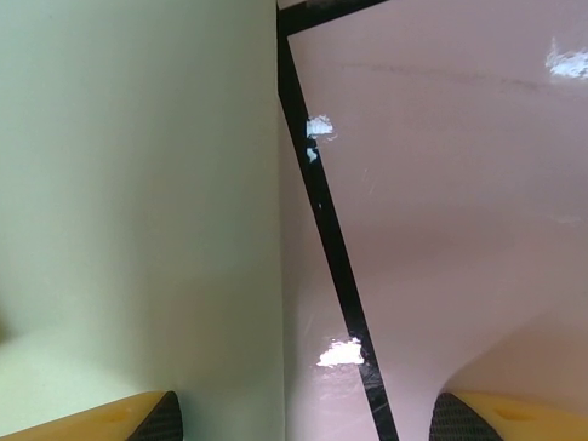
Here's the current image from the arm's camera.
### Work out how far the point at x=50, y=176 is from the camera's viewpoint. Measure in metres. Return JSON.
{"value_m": 0.095}

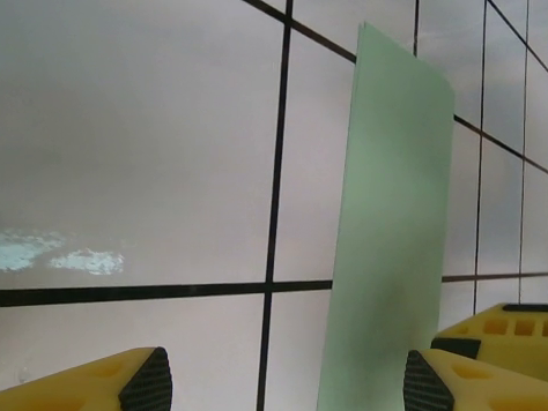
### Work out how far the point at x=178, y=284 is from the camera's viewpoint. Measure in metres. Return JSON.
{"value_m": 0.138}

